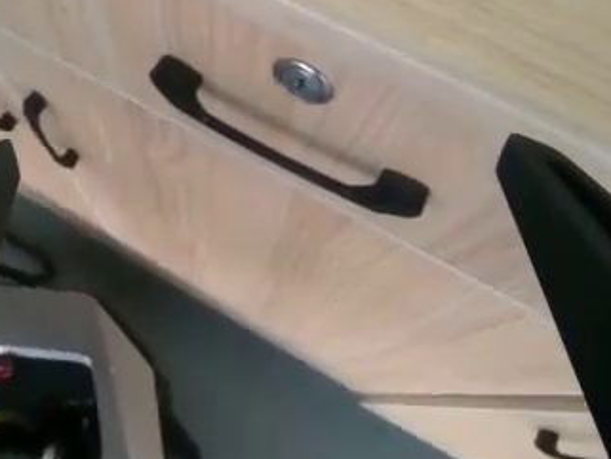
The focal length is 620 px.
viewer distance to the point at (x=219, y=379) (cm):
104
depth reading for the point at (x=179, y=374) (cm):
103
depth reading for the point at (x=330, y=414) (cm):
107
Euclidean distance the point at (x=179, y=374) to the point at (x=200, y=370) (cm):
4
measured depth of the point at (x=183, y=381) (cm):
103
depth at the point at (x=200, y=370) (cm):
104
